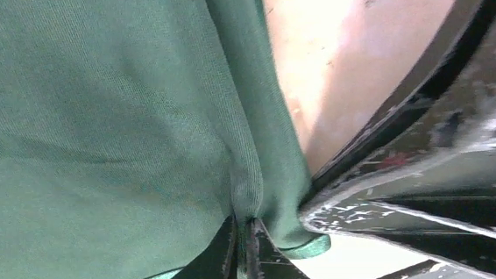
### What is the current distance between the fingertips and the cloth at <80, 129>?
approx. 69 mm

